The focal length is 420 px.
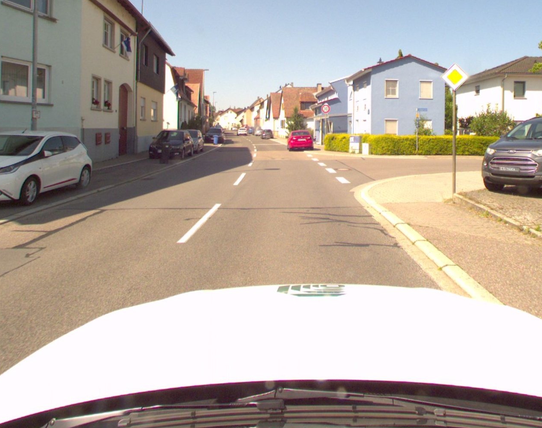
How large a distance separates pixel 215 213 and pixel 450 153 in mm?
19367

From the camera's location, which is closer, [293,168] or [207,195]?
[207,195]

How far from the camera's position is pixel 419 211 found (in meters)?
7.43

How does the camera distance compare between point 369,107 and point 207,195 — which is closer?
point 207,195

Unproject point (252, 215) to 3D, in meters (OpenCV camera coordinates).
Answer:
(-0.33, 0.00, 7.77)

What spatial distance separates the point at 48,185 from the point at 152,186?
2.77 meters

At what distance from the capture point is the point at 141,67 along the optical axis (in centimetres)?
2395

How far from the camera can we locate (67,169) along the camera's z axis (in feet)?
33.4

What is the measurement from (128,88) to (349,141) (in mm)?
13353

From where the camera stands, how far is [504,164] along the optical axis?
7887 millimetres

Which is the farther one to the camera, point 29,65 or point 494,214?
point 29,65

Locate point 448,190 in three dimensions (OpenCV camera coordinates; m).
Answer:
(4.41, -0.57, 10.14)

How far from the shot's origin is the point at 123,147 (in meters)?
22.9

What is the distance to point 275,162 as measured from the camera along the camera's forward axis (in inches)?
788

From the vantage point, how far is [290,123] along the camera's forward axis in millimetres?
59331

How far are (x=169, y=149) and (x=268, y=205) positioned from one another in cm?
1126

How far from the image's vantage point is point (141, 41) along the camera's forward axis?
22771 millimetres

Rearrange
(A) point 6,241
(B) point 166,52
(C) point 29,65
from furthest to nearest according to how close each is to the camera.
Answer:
(B) point 166,52 > (C) point 29,65 > (A) point 6,241

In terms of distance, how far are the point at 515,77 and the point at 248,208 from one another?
28.2m

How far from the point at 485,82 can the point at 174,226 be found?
103ft

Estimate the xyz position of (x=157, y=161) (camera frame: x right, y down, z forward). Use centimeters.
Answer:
(-514, -243, 1949)

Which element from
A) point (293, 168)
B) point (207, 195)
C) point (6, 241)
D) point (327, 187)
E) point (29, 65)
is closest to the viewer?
point (6, 241)

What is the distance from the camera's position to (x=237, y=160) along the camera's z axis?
2130cm
